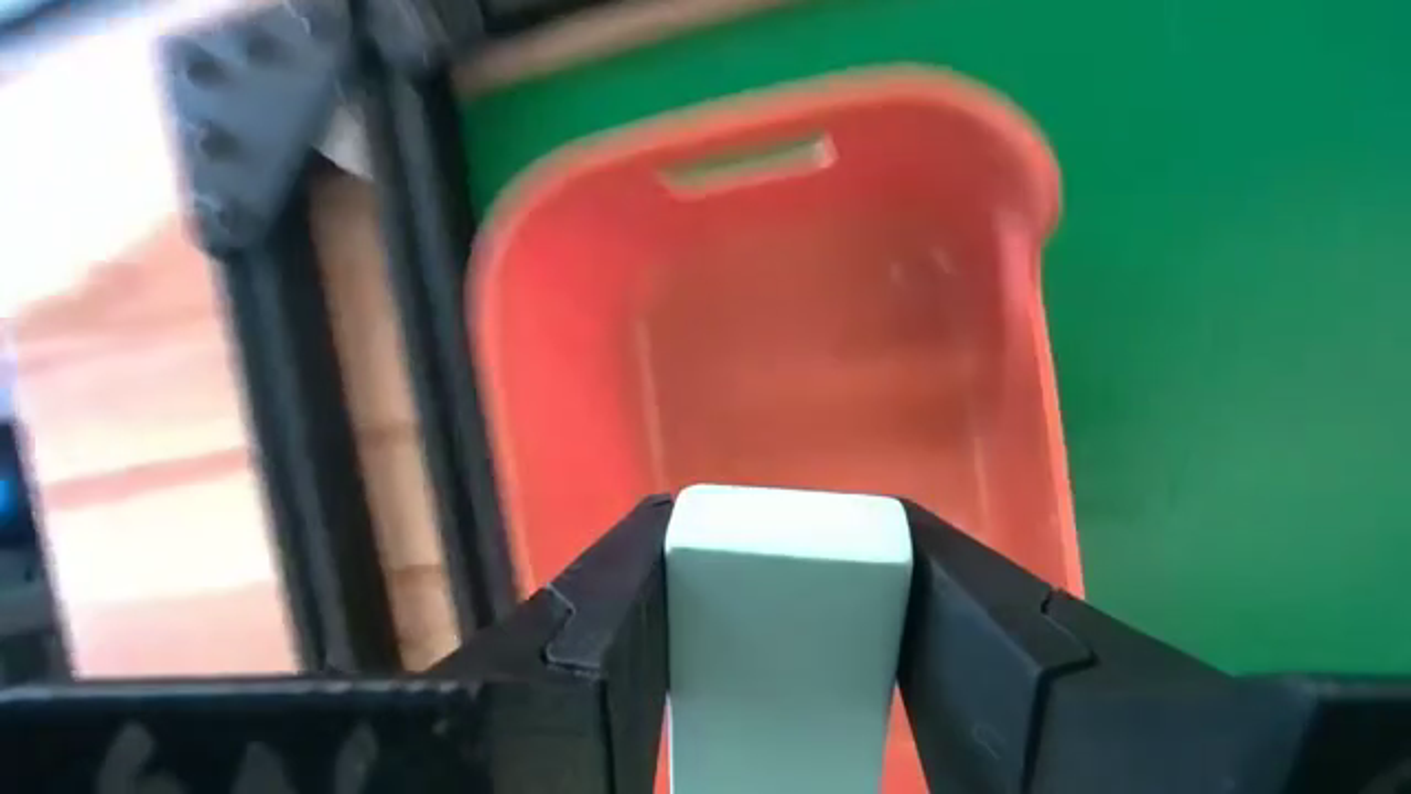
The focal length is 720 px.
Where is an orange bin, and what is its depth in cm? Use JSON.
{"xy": [757, 307], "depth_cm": 17.2}
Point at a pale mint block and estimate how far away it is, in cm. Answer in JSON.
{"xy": [785, 559], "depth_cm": 8.1}
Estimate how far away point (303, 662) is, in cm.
19.8
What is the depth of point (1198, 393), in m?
0.16
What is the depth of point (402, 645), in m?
0.21
